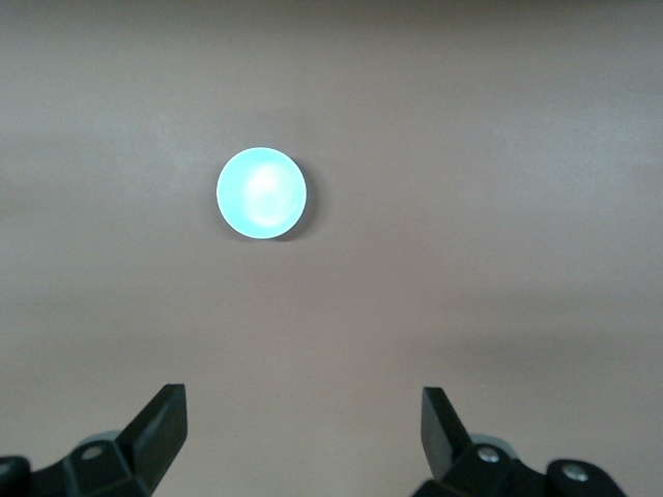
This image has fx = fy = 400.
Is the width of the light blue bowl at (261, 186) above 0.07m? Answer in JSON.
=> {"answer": true}
